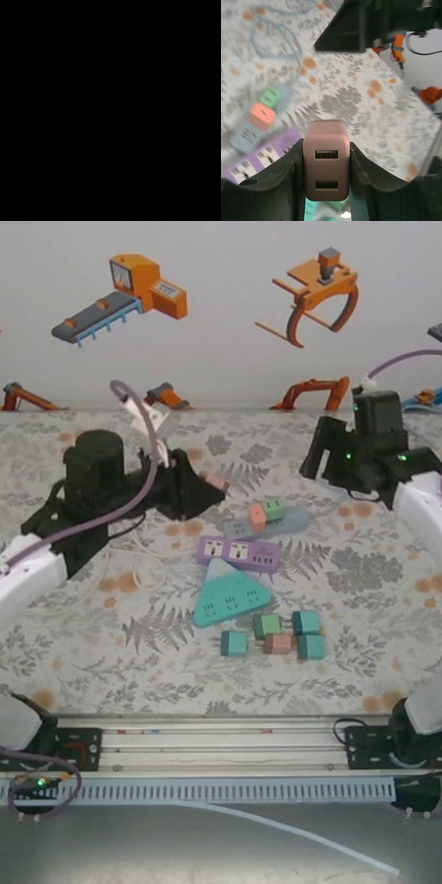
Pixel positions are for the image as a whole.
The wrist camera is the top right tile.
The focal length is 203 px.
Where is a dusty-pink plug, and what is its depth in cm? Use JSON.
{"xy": [326, 159], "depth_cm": 11.1}
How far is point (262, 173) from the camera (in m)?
0.085
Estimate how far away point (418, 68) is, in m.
0.711
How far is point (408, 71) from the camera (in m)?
0.737
